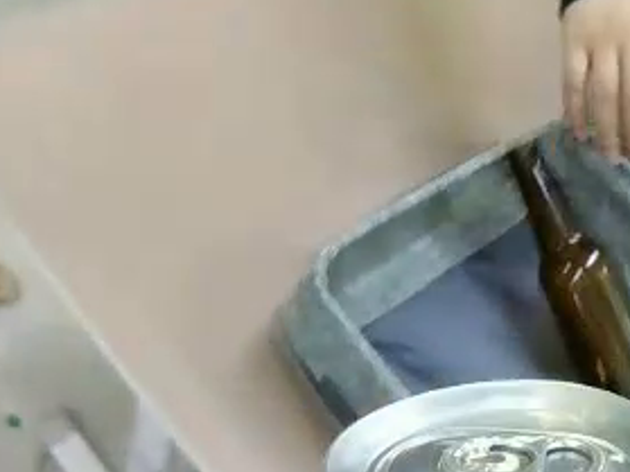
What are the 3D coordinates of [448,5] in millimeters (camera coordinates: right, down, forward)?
(119, -217, 740)

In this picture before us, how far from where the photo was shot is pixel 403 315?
1.752 feet

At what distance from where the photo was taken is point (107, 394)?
4.325 feet

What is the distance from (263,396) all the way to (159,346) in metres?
0.069

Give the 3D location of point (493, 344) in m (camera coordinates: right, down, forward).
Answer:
(0.120, 0.073, 0.540)

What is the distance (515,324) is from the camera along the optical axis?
55.3 centimetres

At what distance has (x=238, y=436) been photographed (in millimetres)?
465

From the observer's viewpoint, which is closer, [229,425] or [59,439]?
[229,425]

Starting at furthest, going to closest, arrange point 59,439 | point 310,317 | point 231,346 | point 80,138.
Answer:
1. point 59,439
2. point 80,138
3. point 231,346
4. point 310,317

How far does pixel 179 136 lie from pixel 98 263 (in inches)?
4.66

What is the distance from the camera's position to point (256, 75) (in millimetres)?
628

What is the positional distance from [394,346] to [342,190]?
127 mm

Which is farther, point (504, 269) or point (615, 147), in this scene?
point (504, 269)

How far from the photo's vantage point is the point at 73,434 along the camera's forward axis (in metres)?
1.235

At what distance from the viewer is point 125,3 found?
0.640 meters

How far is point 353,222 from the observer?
1.878 ft

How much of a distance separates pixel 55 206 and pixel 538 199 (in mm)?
322

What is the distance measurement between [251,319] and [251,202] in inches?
3.55

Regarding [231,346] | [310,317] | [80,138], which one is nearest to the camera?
[310,317]

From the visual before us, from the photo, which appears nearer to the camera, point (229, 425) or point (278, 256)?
point (229, 425)

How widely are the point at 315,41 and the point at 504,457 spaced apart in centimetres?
58.2

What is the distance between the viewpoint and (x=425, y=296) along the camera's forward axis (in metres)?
0.546

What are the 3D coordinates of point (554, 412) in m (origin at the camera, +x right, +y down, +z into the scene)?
(0.038, 0.028, 0.125)
